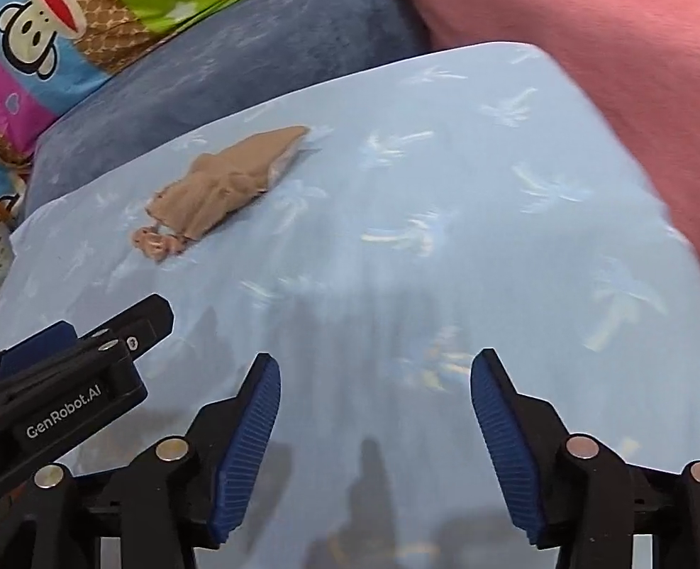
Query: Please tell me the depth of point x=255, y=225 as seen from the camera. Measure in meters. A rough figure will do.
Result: The distance between the lens and point x=255, y=225 is 0.30 meters.
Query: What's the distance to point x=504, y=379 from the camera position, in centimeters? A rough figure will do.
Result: In this image, the depth of point x=504, y=379 is roughly 10 centimeters.
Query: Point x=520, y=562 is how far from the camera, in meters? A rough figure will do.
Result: The distance between the lens and point x=520, y=562 is 0.14 meters.
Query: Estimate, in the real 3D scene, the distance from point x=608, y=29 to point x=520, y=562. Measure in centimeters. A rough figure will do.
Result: distance from point x=608, y=29 to point x=520, y=562 is roughly 40 centimeters
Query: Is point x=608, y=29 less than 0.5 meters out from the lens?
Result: yes
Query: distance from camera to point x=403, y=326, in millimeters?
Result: In this image, the depth of point x=403, y=326 is roughly 220 millimeters.
